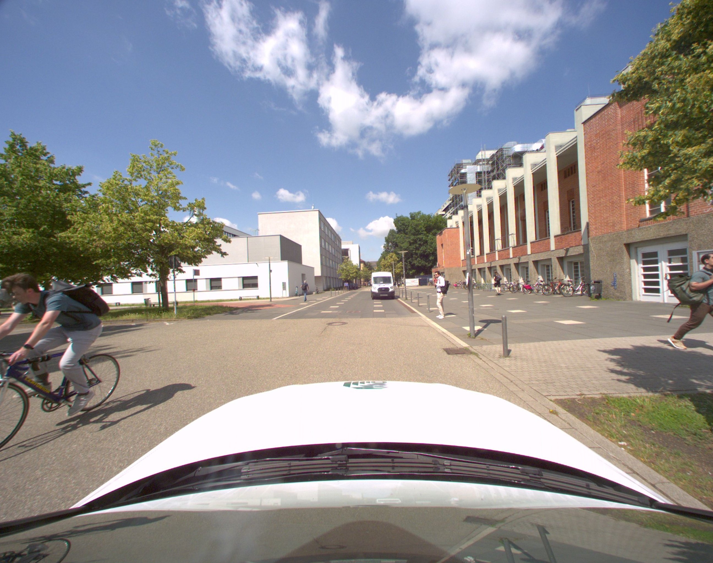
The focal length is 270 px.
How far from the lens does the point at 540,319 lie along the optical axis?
8.49 m

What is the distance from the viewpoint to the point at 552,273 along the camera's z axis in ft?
68.9

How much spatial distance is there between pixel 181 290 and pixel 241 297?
9293 mm

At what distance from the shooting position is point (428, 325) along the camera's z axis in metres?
8.85

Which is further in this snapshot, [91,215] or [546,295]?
[546,295]

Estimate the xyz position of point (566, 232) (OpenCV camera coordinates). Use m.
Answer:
(13.87, -3.16, 18.06)

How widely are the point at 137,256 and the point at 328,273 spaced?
45.3 m

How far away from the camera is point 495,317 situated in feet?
31.4

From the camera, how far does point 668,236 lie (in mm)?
10236

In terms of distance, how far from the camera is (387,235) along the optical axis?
77099mm

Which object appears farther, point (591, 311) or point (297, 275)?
point (297, 275)

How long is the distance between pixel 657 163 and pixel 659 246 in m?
12.4

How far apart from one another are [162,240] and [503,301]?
17703 millimetres

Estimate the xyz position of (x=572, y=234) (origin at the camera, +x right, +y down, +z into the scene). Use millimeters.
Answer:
(13880, -2964, 17555)

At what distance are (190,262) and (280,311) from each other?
5.62 m

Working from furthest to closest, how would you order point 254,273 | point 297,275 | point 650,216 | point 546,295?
point 297,275 → point 254,273 → point 546,295 → point 650,216

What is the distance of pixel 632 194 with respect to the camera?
8.27 feet

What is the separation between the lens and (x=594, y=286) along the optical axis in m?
12.8

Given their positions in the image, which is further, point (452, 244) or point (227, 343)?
point (452, 244)

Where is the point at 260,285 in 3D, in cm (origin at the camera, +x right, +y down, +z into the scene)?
(-1253, 71, 3302)

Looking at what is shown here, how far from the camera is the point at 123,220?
1089 centimetres

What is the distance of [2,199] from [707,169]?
70.2 feet

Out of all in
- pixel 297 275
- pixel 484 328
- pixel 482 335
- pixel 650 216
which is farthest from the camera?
pixel 297 275
